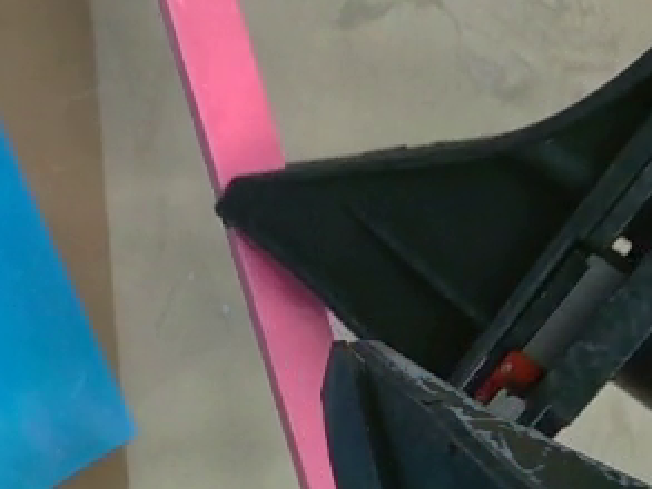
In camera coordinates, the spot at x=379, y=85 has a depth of 45.1 centimeters.
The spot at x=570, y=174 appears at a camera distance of 22.6 centimeters.
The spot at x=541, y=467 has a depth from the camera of 10.1 centimeters.
